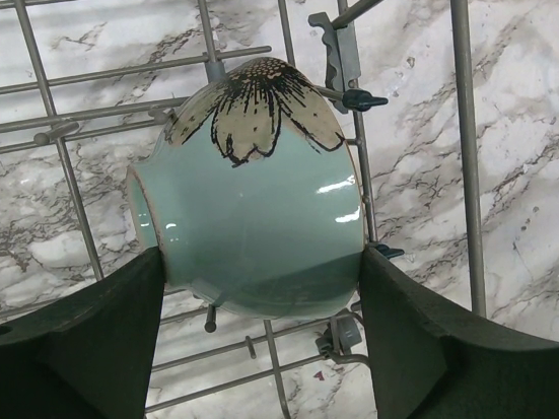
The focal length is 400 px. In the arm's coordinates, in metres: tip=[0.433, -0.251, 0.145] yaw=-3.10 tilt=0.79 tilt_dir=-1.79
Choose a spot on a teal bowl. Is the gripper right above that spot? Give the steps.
Teal bowl: at (243, 194)
Going straight down, the gripper lands at: (262, 257)
Offset right in the picture ≈ -0.007 m
Offset up in the picture ≈ 0.024 m
Picture right, in the arm's axes = (cos(yaw), sin(yaw)) = (cos(-3.10), sin(-3.10)) = (-0.999, -0.042)
Picture up, in the arm's axes = (-sin(yaw), cos(yaw)) = (0.042, -0.999)
Move = offset right × picture right + offset up × picture up = -0.007 × (-0.999, -0.042) + 0.024 × (0.042, -0.999) = (0.008, -0.024) m
Goal = tip + move = (0.433, -0.251) + (0.008, -0.024) = (0.441, -0.275) m
Length of the move = √(0.008² + (-0.024)²) = 0.025 m
Lined up (within 0.02 m)? 0.025 ≥ 0.02, so no
